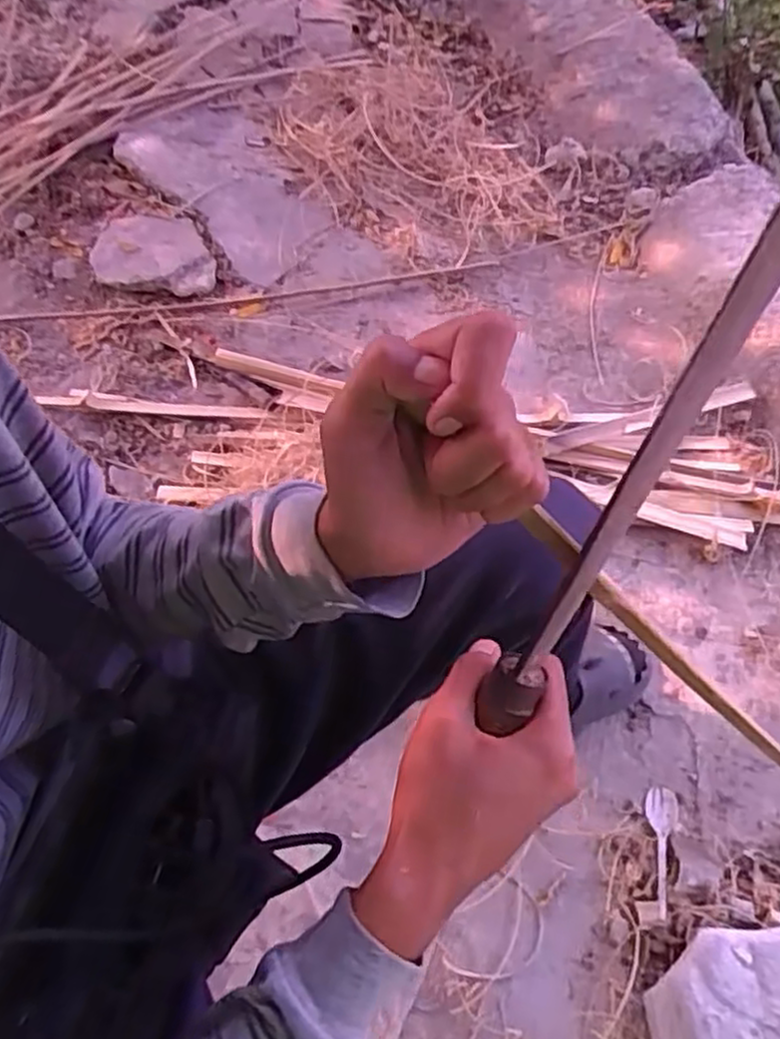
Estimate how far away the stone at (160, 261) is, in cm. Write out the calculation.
Edges: (89, 254), (216, 265)
Real size: about 23.4 cm
Apparent size = sqrt((216 - 89)^2 + (265 - 254)^2) = 127 px
Focal length: about 730 px
Depth = focal length * real size / apparent size = 730 * 23.4 / 127 = 134.5 cm
